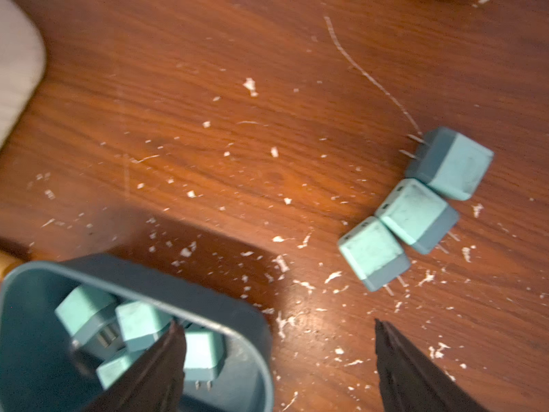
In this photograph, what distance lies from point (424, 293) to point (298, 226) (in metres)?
0.130

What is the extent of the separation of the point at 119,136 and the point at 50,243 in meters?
0.145

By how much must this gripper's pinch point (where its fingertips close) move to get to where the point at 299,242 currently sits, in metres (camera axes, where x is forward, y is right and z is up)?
(0.130, 0.025, 0.018)

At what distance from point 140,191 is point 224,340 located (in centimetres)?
17.0

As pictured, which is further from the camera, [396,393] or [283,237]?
[283,237]

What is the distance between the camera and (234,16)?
21.1 centimetres

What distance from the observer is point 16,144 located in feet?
0.826

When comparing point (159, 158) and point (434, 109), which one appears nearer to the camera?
point (434, 109)

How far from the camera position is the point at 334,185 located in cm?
21.7

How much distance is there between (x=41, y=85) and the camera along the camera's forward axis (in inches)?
9.52

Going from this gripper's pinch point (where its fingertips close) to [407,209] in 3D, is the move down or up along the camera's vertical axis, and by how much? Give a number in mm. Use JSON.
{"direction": "up", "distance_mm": 48}

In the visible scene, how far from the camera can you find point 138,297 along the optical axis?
180 mm

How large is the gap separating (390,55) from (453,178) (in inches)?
4.35

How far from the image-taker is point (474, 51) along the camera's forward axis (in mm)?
196

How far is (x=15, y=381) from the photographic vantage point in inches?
8.33

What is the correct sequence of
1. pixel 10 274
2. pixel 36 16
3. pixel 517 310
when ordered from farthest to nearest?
1. pixel 36 16
2. pixel 517 310
3. pixel 10 274

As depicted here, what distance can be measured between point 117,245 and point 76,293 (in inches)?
2.15

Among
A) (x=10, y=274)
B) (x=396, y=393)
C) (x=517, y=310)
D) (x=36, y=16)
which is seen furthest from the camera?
(x=36, y=16)

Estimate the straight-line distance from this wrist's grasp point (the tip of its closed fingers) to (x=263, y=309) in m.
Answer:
0.148

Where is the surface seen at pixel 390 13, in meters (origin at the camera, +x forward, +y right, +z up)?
(0.200, 0.099, 0.153)

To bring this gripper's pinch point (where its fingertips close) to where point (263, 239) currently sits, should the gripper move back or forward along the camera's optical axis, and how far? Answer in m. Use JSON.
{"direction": "forward", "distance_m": 0.133}

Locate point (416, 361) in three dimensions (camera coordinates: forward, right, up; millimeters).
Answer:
(70, 43, -44)

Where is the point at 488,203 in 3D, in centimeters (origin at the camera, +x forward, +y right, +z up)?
(20.5, 18.6, 0.2)

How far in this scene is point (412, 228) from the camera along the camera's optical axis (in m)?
0.187

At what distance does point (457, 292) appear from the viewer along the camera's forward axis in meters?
0.214

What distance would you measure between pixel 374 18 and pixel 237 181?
179 millimetres
